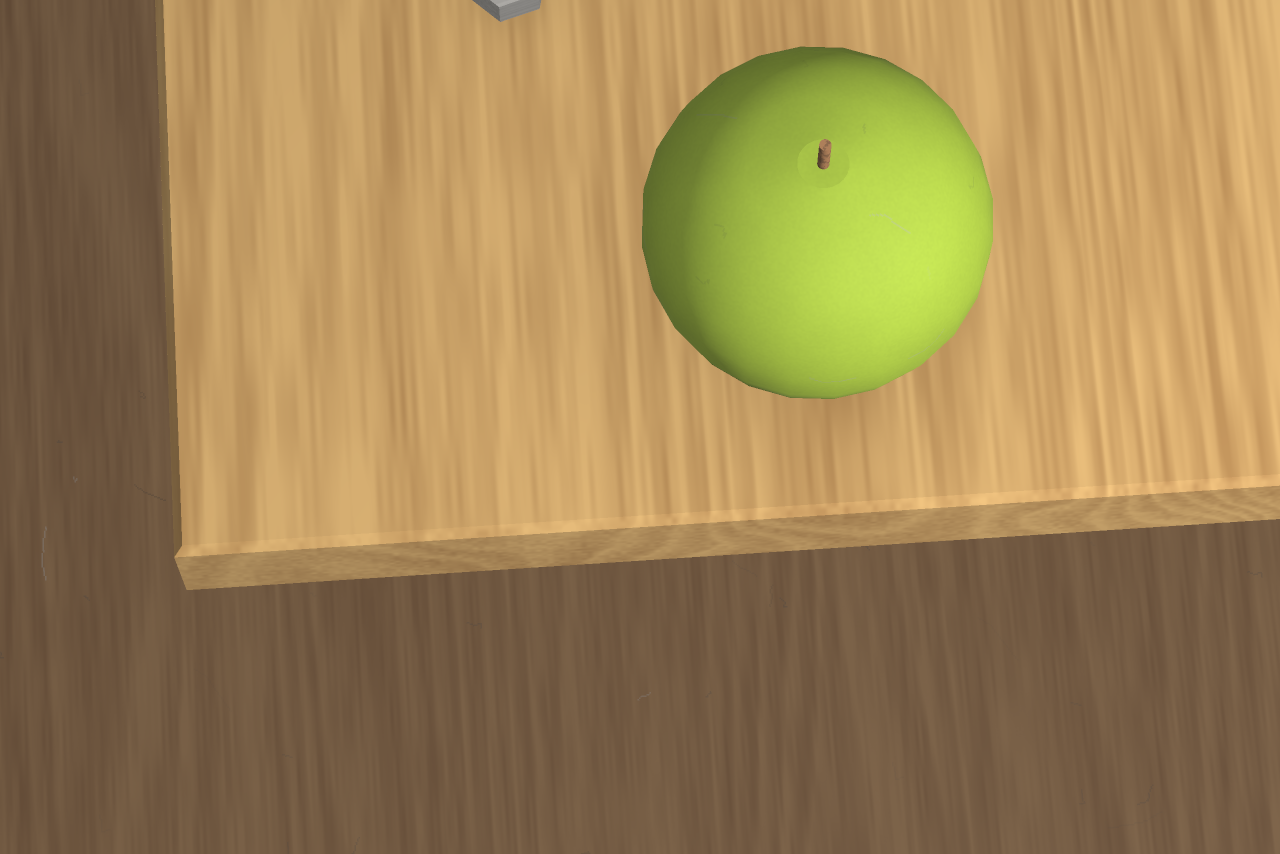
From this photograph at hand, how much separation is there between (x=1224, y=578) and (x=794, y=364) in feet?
2.89

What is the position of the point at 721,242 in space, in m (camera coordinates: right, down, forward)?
(0.017, -0.037, 0.852)

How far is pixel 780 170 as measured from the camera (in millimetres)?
849

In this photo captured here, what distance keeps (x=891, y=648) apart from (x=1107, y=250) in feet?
2.62

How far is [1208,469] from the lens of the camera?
2.952ft

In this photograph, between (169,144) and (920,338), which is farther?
(169,144)

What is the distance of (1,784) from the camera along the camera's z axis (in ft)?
5.53

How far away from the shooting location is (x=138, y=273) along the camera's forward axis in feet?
5.75

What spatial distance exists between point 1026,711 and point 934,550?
0.08 meters

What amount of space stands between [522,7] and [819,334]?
123mm

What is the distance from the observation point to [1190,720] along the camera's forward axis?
5.558ft

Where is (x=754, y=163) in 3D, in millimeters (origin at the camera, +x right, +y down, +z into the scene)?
(23, -53, 851)

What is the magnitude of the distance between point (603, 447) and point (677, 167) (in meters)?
0.07

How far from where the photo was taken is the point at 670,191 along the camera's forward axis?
862 mm

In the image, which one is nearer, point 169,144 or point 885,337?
point 885,337

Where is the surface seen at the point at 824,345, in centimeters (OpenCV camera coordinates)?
(3.8, -1.7, 85.5)

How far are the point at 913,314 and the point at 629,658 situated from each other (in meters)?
0.86

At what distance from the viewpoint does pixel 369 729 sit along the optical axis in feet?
5.56

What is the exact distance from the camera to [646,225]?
34.33 inches

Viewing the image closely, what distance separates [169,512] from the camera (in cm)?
172.2
